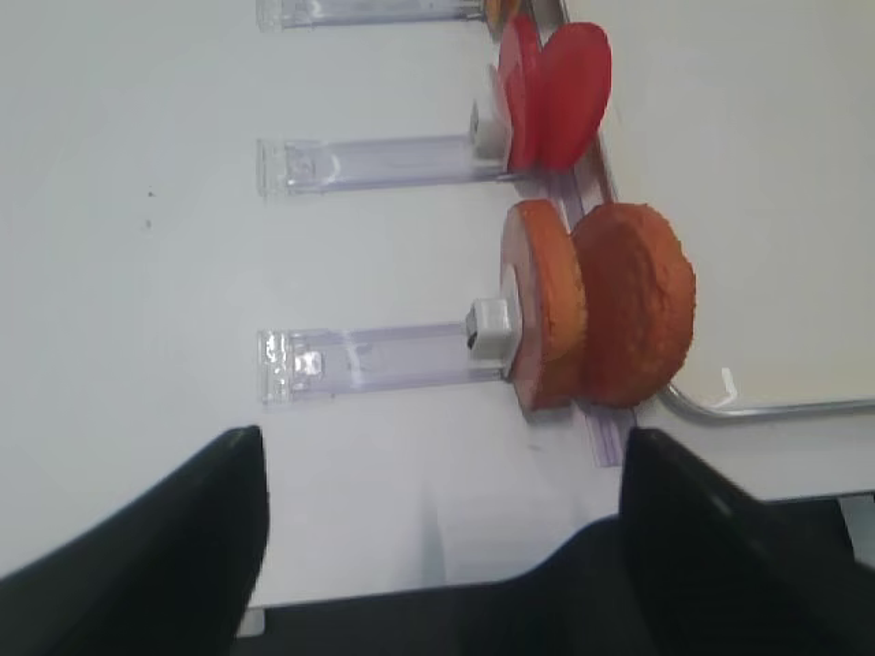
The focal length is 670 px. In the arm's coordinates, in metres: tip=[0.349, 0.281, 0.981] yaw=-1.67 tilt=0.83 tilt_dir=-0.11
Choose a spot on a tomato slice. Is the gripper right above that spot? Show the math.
Tomato slice: pixel (576, 58)
Where the gripper would land: (434, 561)
Gap right in the image ≈ 0.077 m
Gap up in the image ≈ 0.239 m
Image right, in the arm's axes = (cos(yaw), sin(yaw)) = (cos(-1.67), sin(-1.67)) = (-0.099, -0.995)
Image up, in the arm's axes = (-sin(yaw), cos(yaw)) = (0.995, -0.099)
Move = gap right × image right + gap up × image up = 0.077 × (-0.099, -0.995) + 0.239 × (0.995, -0.099) = (0.230, -0.100) m
Goal = tip + move = (0.349, 0.281) + (0.230, -0.100) = (0.579, 0.181) m
Length of the move = √(0.230² + (-0.100)²) = 0.251 m
Lined up (within 0.02 m)? 0.251 ≥ 0.02, so no
